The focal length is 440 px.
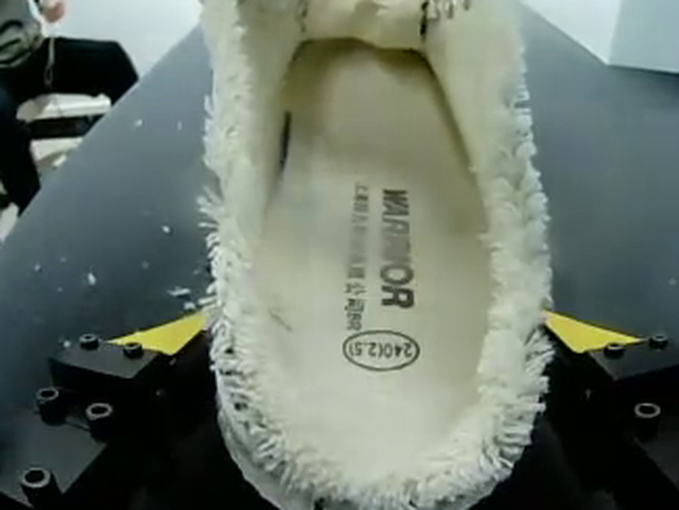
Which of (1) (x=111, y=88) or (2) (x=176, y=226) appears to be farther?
(1) (x=111, y=88)

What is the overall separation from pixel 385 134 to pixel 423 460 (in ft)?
0.368

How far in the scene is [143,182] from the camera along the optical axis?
19.0 centimetres

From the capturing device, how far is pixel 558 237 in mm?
159

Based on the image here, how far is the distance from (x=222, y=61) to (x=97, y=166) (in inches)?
5.61

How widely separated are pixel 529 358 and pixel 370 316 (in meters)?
0.042

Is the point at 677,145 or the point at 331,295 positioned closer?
the point at 331,295

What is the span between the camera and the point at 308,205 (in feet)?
0.444

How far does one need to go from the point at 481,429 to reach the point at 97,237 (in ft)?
0.514

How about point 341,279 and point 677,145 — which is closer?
point 341,279

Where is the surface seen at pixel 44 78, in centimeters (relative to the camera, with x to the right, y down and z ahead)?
(-86.3, -44.6, 98.9)

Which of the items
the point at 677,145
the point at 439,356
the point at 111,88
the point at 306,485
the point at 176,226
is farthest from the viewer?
the point at 111,88

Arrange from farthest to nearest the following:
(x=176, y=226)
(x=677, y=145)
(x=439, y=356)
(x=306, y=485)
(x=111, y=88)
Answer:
(x=111, y=88)
(x=677, y=145)
(x=176, y=226)
(x=439, y=356)
(x=306, y=485)

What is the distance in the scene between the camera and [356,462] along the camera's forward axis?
0.079 meters

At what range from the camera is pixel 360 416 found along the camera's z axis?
0.090 metres

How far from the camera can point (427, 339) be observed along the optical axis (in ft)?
0.343

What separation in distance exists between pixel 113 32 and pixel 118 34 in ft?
0.065

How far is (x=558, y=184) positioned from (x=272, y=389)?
0.161 meters

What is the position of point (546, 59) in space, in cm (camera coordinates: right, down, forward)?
(16.9, -15.4, 30.6)

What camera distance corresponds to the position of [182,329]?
10.0cm

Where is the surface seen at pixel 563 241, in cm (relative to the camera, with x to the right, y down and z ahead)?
(8.6, -0.2, 15.7)

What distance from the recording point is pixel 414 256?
123 mm

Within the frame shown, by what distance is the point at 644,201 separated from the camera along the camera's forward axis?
0.559 ft
